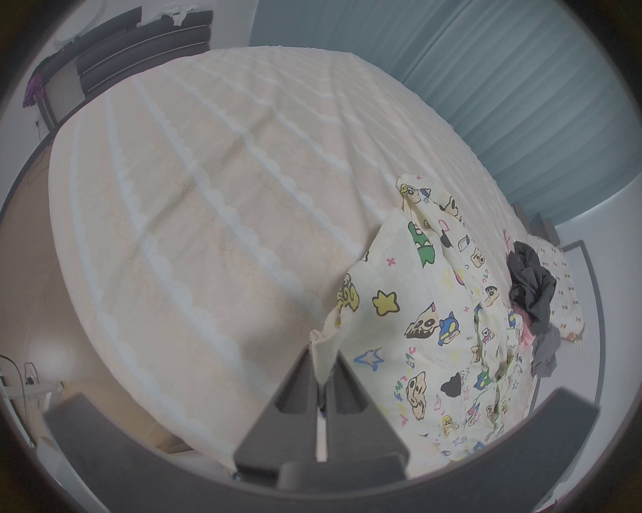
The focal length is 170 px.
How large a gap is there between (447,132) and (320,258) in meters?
0.943

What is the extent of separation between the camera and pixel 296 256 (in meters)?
0.163

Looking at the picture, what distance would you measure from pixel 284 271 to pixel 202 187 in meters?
0.121

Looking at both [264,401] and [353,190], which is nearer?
[264,401]

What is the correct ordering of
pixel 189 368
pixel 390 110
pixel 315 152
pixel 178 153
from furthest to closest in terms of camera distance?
pixel 390 110, pixel 315 152, pixel 178 153, pixel 189 368

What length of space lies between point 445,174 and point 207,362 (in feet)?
1.860

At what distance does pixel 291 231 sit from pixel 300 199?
4.1 cm

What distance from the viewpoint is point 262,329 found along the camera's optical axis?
0.133 metres

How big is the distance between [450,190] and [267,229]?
0.429 metres

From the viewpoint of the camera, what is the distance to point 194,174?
150 mm

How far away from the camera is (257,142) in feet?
0.621

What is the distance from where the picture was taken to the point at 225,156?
0.168 meters

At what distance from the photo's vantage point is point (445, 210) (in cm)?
23.4

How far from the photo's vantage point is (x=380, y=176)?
0.804 feet

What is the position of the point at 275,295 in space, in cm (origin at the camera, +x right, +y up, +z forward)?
(-3.8, -3.3, 14.5)

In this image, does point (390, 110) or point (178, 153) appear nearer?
point (178, 153)

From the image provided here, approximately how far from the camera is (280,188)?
181 mm

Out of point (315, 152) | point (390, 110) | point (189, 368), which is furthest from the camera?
point (390, 110)

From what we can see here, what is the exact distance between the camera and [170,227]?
0.422 ft

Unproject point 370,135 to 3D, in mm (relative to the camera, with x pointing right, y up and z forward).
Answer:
(97, 232, 281)

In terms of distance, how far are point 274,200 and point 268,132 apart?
11.7cm

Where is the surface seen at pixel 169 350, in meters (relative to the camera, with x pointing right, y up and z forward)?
(-0.121, -0.075, 0.102)

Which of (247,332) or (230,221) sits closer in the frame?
(247,332)
